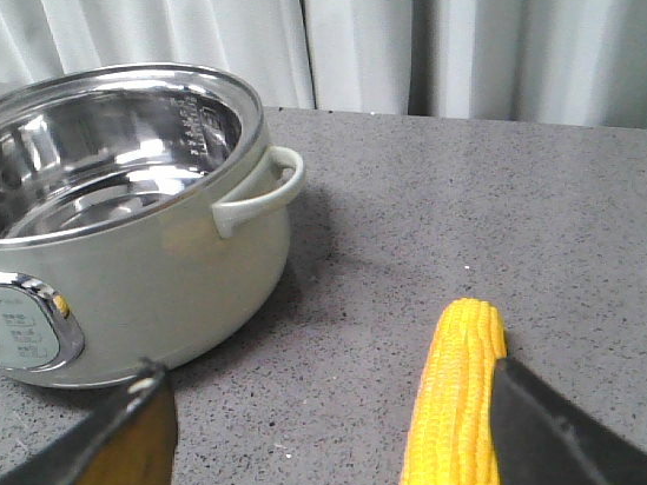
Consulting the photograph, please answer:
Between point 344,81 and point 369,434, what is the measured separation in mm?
449

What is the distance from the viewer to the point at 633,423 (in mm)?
330

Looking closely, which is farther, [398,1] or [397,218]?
[398,1]

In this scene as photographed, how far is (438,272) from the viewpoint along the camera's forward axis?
1.460 feet

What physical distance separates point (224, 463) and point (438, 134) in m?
0.409

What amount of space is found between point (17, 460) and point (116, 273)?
0.444 feet

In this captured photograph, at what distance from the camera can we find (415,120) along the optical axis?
640mm

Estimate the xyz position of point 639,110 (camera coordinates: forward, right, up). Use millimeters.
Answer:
(623, 340, 143)

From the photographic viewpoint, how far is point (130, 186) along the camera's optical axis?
1.636ft

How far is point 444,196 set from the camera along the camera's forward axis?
523mm

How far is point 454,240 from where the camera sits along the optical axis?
47.2 cm

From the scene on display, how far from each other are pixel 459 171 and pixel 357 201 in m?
0.106

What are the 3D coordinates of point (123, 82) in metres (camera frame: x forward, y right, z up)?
(0.473, -0.162, 0.129)

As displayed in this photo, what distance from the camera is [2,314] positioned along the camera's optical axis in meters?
0.315

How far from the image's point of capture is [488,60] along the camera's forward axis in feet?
2.032

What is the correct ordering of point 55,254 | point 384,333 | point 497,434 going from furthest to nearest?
1. point 384,333
2. point 55,254
3. point 497,434

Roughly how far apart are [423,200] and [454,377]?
0.240 m

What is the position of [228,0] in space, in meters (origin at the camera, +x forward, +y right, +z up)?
(0.645, -0.106, 0.268)

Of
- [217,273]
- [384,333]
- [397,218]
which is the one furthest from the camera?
[397,218]

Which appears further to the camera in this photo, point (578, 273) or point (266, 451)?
point (578, 273)

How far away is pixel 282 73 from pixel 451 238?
33.1cm

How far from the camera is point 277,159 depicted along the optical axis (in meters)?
0.375

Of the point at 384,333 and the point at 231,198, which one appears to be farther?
the point at 384,333
